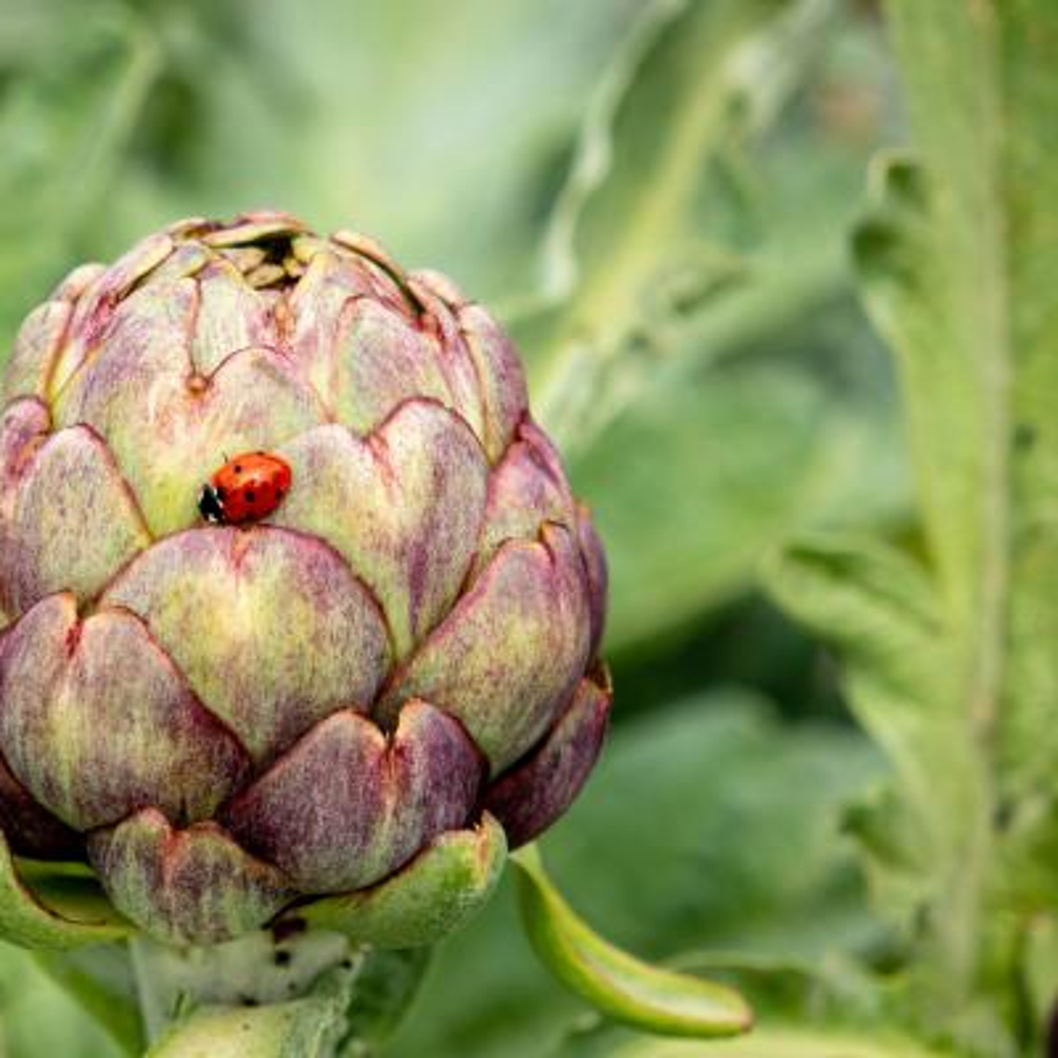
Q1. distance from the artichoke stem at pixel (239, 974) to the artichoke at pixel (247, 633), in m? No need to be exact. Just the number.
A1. 0.05

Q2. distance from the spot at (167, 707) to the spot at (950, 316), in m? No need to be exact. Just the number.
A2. 0.14

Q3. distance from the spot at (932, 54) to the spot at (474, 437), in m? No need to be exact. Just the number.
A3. 0.11

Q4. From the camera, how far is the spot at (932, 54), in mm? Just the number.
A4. 401

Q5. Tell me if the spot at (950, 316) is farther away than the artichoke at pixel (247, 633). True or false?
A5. True

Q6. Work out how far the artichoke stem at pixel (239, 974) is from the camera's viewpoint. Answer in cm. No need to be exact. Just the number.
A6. 34

